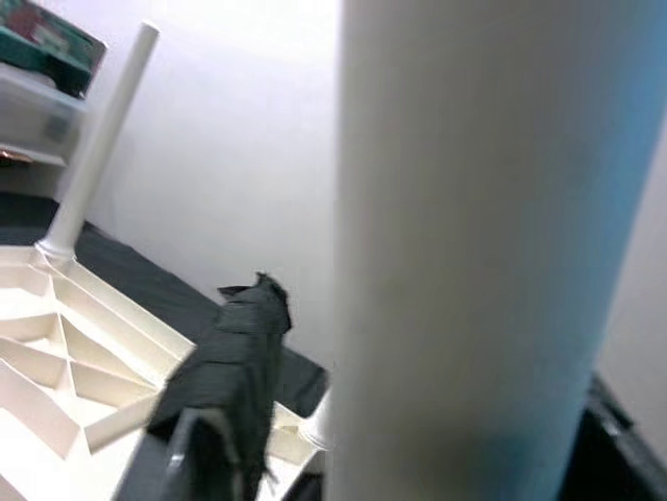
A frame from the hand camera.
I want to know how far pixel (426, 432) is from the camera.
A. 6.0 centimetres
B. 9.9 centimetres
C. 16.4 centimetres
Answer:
A.
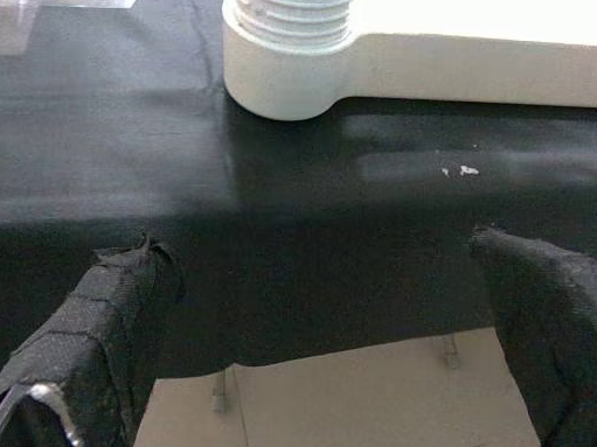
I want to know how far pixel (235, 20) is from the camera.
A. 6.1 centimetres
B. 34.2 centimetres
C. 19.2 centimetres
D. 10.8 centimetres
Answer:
C.
